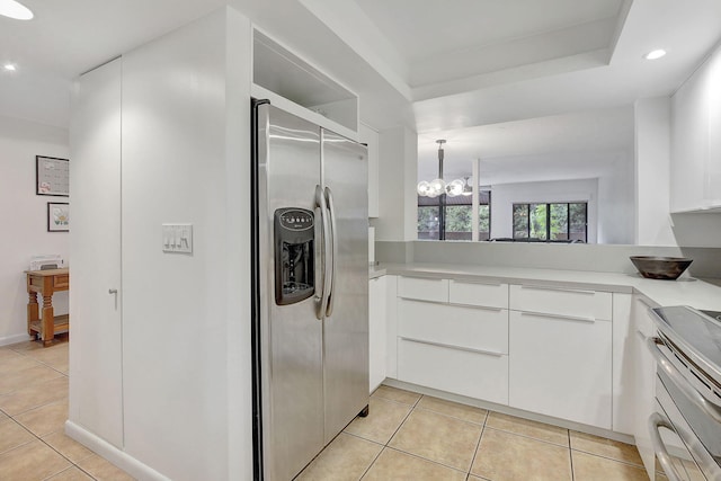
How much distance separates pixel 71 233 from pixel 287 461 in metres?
1.70

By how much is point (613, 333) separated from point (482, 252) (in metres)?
1.19

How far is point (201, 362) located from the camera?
150 cm

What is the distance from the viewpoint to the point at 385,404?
2.44 m

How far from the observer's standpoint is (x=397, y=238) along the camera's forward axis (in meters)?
3.15

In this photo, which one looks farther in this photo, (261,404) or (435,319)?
(435,319)

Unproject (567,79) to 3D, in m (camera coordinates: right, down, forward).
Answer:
(1.21, -0.94, 2.11)

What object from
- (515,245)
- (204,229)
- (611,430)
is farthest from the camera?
(515,245)

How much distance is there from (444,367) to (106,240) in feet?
7.02

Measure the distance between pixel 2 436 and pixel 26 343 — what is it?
2.05 metres

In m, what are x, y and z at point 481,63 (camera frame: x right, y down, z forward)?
(0.76, -1.11, 2.27)

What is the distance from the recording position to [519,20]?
2.00 m

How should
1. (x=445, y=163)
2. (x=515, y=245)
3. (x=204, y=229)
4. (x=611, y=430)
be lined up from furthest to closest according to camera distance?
(x=445, y=163) > (x=515, y=245) > (x=611, y=430) > (x=204, y=229)

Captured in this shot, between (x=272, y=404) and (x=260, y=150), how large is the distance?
41.7 inches

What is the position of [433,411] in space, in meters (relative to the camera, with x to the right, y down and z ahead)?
(0.47, 1.11, 2.35)

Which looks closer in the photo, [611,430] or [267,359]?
[267,359]

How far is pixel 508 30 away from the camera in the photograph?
6.87 feet

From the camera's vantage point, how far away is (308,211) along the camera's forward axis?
1690mm

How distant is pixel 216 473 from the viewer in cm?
146

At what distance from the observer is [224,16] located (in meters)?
1.41

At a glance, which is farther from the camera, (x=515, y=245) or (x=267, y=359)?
(x=515, y=245)

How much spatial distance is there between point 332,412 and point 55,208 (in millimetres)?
3884

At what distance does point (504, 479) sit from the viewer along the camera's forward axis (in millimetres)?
1731
